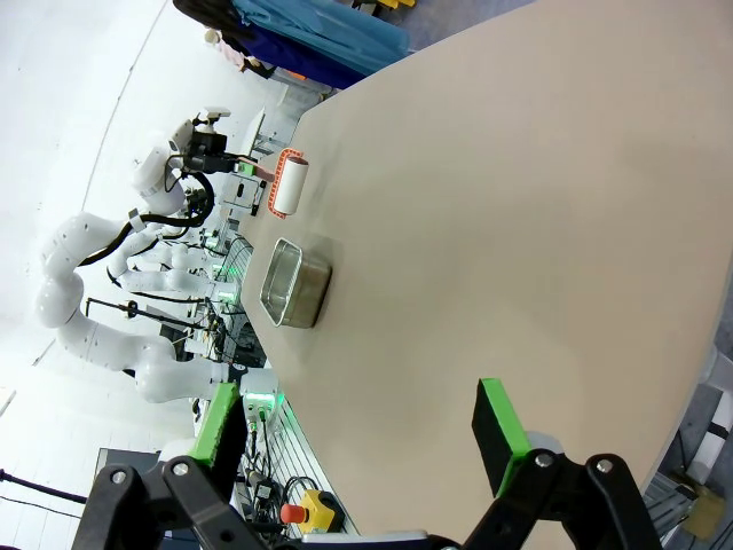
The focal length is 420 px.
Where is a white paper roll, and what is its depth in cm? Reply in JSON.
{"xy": [296, 166], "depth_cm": 73.6}
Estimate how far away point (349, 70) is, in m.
2.265
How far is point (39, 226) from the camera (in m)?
3.771
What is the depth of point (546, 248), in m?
0.289
